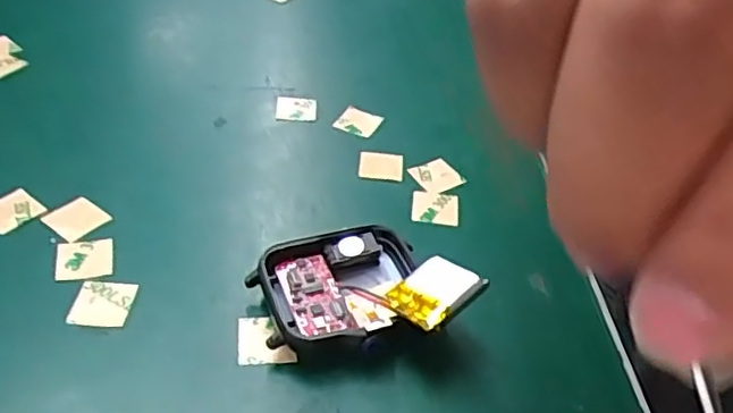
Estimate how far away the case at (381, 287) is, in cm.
19.0
